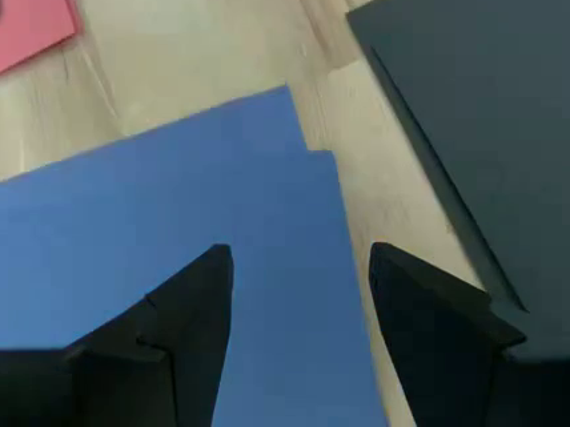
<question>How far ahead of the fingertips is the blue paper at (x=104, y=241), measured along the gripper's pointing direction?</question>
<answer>Along the gripper's pointing direction, the blue paper at (x=104, y=241) lies ahead of the fingertips by 1.5 inches.</answer>
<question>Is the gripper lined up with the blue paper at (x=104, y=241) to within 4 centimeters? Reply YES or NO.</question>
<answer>NO</answer>
